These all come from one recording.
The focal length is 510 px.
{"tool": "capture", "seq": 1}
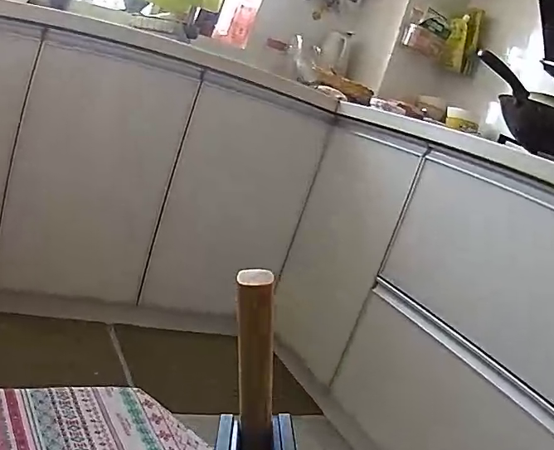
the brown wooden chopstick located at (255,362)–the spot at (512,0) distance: 191 cm
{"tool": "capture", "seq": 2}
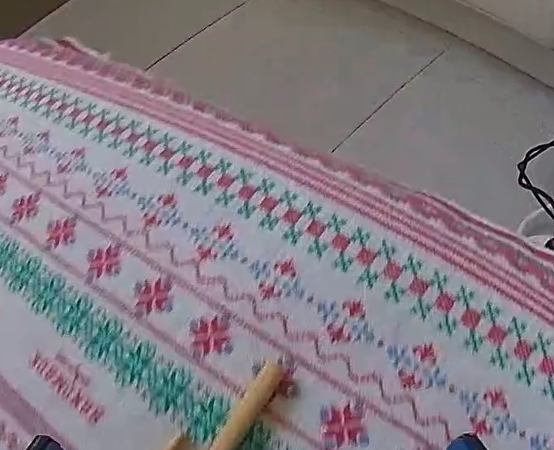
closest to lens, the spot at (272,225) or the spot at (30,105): the spot at (272,225)
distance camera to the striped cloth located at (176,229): 21 cm
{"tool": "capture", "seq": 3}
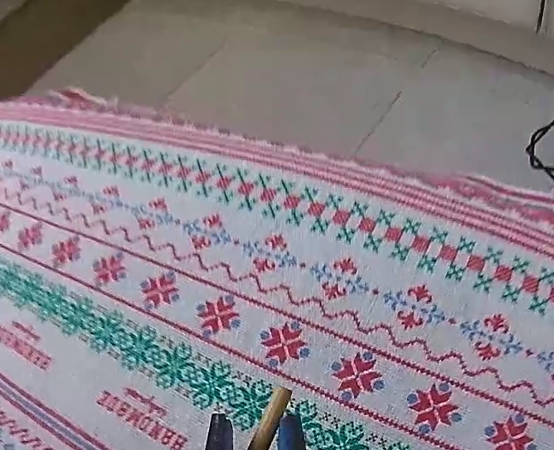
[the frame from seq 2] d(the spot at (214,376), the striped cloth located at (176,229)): 6 cm
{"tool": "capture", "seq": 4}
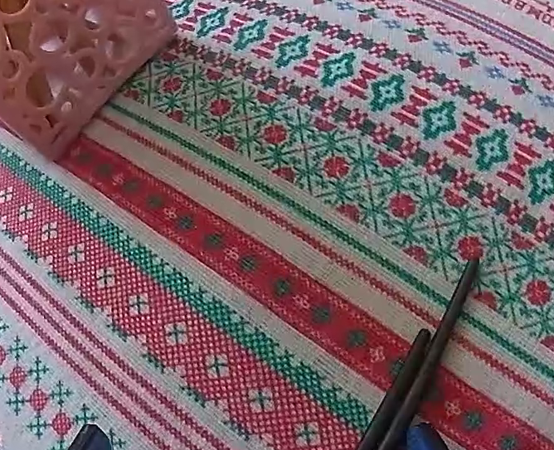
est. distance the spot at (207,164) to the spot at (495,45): 11 cm
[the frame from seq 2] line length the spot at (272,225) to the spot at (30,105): 17 cm
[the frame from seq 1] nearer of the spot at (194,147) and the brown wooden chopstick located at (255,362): the brown wooden chopstick located at (255,362)
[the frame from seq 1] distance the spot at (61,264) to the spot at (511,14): 166 cm
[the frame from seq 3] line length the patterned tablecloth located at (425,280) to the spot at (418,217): 3 cm
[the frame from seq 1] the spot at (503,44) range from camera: 160 cm
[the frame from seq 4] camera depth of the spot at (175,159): 16 cm
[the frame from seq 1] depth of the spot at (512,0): 158 cm
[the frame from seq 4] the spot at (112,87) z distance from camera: 17 cm
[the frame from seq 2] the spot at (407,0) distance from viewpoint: 67 cm
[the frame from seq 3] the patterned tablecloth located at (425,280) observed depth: 18 cm
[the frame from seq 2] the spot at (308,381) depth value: 17 cm
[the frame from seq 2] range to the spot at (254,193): 21 cm
